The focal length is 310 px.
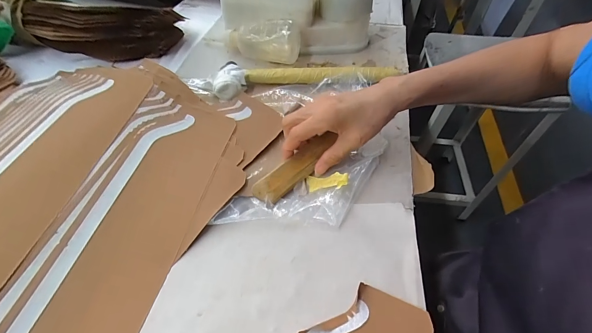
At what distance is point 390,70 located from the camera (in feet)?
1.542

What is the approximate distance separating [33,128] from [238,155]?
0.244 meters

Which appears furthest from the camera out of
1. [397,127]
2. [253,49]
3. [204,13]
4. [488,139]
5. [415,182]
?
[488,139]

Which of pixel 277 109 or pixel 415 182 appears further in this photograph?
pixel 277 109

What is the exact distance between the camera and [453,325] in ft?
1.180

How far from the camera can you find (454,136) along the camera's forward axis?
1.289m

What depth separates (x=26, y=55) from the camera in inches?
20.66

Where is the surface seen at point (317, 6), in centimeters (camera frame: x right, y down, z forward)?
(3.7, -26.9, 51.6)

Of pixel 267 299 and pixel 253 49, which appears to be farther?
pixel 253 49

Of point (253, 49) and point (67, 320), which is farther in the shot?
point (253, 49)

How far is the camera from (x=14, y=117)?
1.325 ft

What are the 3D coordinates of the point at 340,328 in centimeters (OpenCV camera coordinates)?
(3.8, 13.7, 26.0)

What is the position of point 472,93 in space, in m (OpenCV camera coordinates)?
(0.207, -0.085, 0.360)

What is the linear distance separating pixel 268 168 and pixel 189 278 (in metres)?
0.148

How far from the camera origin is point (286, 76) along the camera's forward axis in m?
0.458

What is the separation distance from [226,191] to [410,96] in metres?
0.227

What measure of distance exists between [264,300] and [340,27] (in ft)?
1.421

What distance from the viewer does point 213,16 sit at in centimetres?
65.2

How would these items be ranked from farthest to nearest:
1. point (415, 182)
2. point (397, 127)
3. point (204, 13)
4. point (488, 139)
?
1. point (488, 139)
2. point (204, 13)
3. point (397, 127)
4. point (415, 182)

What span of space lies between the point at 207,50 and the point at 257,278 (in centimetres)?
42.1

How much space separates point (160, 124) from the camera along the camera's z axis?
0.389 metres

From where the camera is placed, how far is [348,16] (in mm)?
506

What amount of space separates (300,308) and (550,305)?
191 mm
